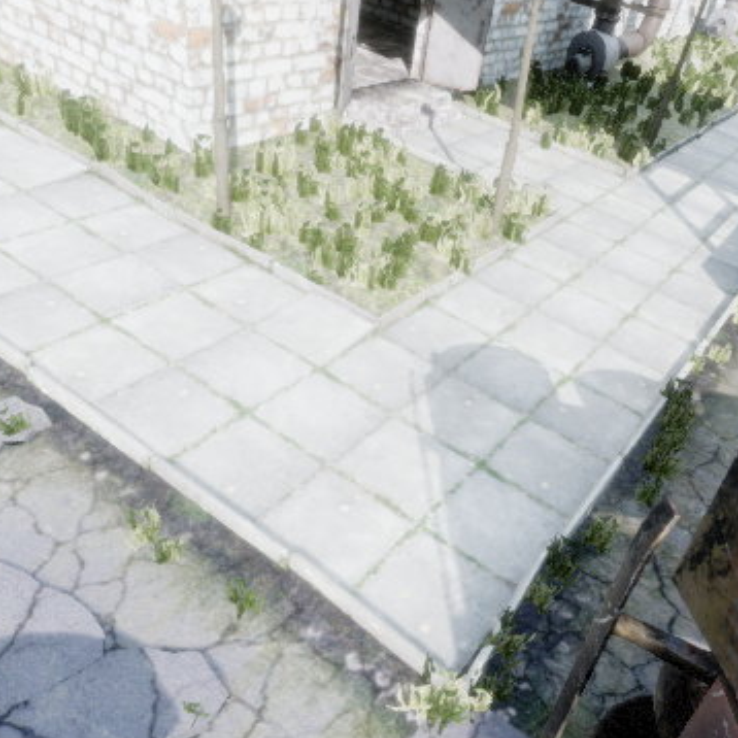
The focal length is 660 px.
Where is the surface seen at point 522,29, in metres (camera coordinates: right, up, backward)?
(3.87, 8.16, -17.03)

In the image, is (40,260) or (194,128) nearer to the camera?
(40,260)

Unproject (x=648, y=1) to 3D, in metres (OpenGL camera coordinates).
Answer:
(8.54, 10.93, -20.71)

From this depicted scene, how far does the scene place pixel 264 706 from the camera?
409cm

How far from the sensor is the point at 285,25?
36.8ft

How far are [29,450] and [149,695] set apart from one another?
2537 millimetres

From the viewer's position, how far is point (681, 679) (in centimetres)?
289

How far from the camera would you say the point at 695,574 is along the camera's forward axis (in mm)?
2491

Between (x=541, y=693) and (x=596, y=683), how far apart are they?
0.45m

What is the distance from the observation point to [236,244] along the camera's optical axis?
28.3 feet

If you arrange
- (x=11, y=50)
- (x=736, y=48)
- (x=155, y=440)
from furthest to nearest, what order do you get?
(x=736, y=48) > (x=11, y=50) > (x=155, y=440)

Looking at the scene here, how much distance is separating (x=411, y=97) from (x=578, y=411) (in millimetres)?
8899

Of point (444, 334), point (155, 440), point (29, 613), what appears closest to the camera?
point (29, 613)

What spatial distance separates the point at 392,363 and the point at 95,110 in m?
6.83

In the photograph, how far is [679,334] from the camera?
852 cm

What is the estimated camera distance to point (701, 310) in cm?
915

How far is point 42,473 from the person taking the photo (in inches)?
216

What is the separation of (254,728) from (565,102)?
15.4 m

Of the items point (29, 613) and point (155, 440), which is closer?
point (29, 613)

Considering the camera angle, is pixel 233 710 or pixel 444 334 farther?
pixel 444 334

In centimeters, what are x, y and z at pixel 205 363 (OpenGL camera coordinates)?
(-161, 0, -686)

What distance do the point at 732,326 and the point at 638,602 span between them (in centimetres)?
545

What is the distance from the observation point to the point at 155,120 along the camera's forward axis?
11156mm
